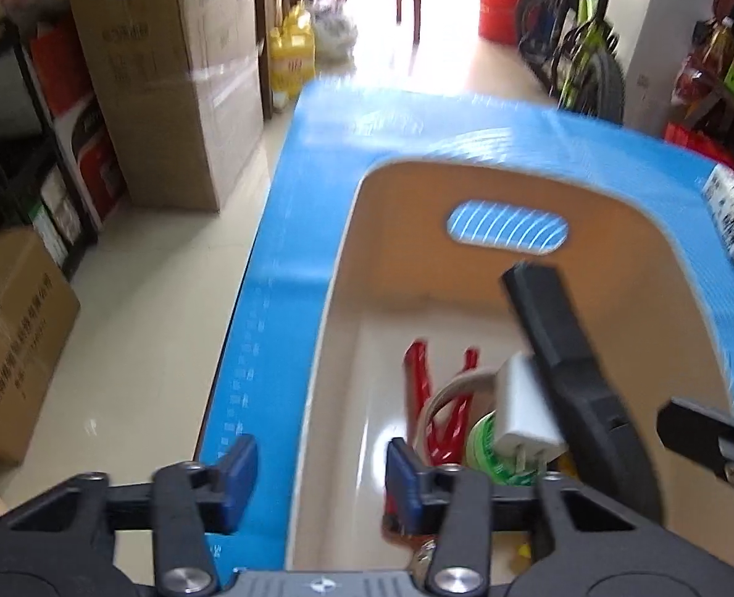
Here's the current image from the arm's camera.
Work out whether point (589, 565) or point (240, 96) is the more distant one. point (240, 96)
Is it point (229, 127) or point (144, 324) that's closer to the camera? point (144, 324)
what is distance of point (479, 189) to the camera 27.6 cm
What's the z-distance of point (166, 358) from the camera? 80.6 cm
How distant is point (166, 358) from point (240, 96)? 65.5 cm
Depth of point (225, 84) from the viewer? 92.0 cm
